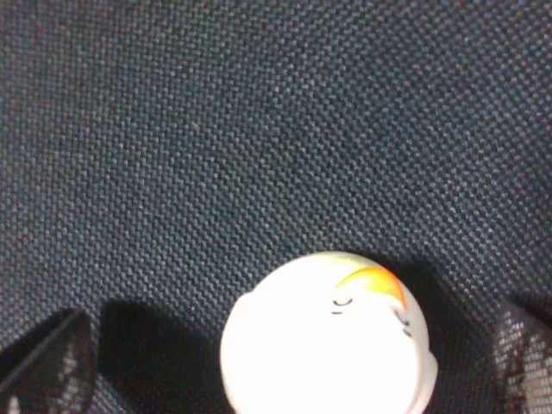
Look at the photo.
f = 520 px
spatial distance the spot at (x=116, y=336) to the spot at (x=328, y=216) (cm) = 6
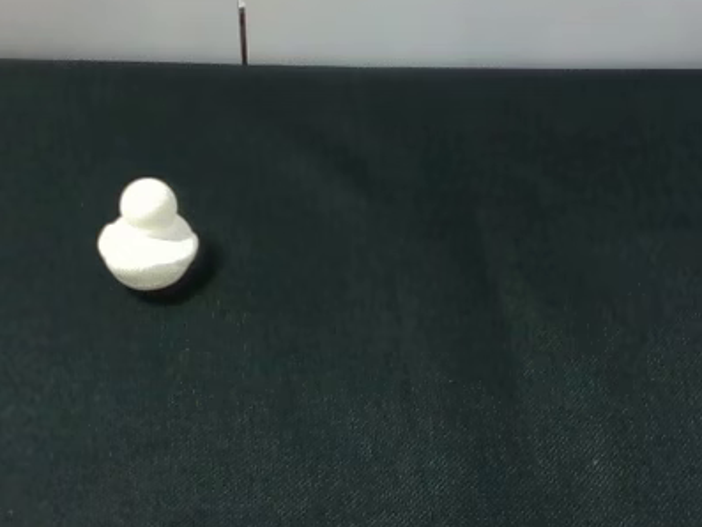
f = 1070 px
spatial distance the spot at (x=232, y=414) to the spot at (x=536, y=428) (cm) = 13
